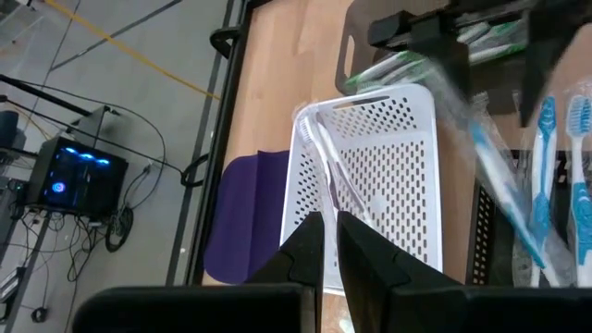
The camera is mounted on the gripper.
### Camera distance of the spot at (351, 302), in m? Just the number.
0.08

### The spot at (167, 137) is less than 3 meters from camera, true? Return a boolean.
true

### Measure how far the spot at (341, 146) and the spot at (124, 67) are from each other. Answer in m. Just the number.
3.26

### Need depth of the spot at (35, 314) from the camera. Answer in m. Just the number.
2.30

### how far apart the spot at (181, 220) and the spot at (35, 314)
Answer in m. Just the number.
1.65

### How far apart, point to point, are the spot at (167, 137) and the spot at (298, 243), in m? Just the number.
2.28

